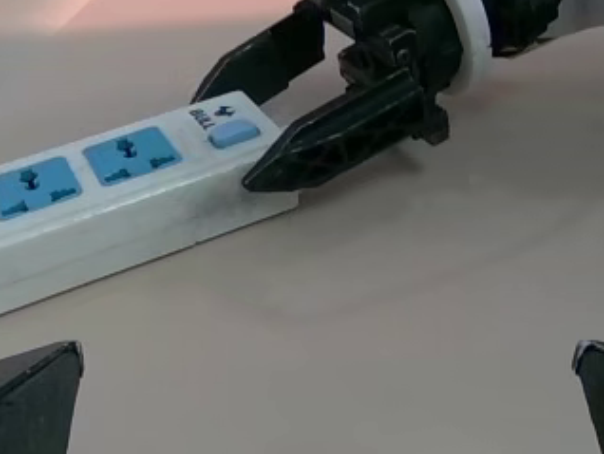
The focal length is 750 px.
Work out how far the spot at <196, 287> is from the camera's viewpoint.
Somewhere near 29.1 cm.
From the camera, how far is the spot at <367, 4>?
It's 31.6 cm away.
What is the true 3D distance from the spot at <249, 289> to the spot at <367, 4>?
Best guess: 12.6 cm.
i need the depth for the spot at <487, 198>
32.2 cm or so.
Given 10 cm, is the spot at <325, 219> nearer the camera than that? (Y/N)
N.
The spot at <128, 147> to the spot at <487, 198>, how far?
Around 15.2 cm.
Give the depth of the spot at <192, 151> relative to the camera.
Its depth is about 30.8 cm.
